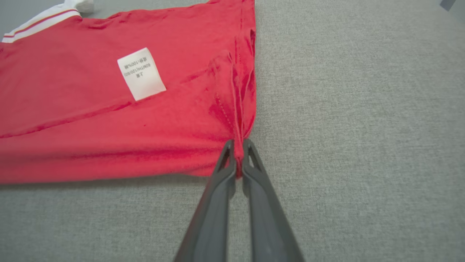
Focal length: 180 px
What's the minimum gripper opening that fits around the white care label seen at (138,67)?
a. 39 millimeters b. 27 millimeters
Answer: b
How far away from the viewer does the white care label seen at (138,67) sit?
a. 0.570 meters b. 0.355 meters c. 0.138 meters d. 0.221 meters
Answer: c
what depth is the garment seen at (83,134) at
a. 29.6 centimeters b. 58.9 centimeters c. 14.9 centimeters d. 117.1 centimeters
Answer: c
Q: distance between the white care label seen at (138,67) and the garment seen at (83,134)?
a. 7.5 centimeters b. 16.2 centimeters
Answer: a
